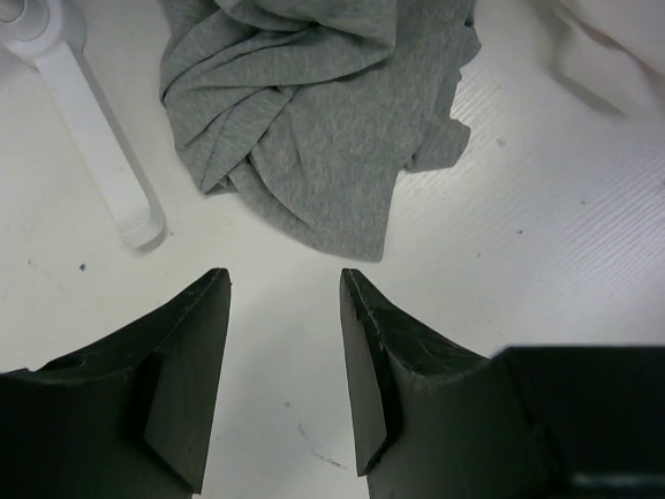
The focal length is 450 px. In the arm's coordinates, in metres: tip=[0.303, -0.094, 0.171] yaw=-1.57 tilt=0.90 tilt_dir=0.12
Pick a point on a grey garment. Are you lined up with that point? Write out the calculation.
Grey garment: pixel (315, 58)
Spot straight below the gripper: (328, 254)
Error right in the image ≈ -0.005 m
Error up in the image ≈ 0.124 m
Image right, in the arm's axes = (cos(yaw), sin(yaw)) = (cos(-1.57), sin(-1.57)) = (0.001, -1.000)
Image up, in the arm's axes = (-sin(yaw), cos(yaw)) = (1.000, 0.001)
Move = error right · image right + error up · image up = -0.005 · (0.001, -1.000) + 0.124 · (1.000, 0.001) = (0.124, 0.005) m
Target = tip + move = (0.303, -0.094) + (0.124, 0.005) = (0.427, -0.089) m
Distance to move = √(0.124² + 0.005²) = 0.124 m
Lined up (within 0.02 m)? 0.124 ≥ 0.02, so no
